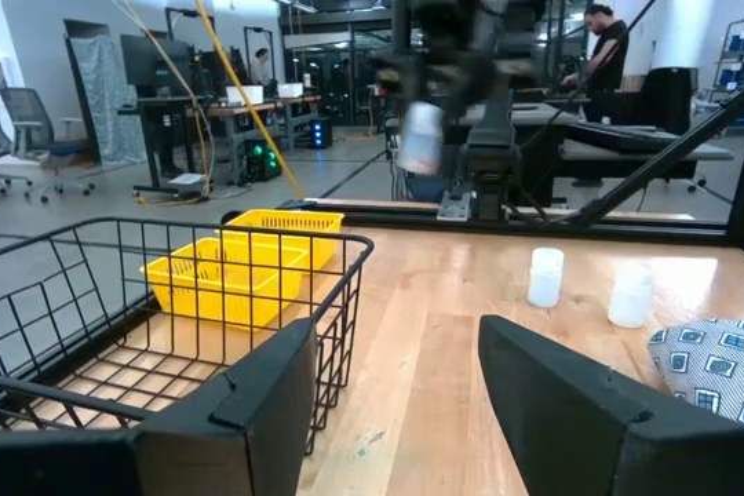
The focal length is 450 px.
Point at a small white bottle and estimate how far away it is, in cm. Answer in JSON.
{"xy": [634, 283], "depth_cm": 44.5}
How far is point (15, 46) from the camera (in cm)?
446.4
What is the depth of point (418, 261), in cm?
65.0
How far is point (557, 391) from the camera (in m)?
0.072
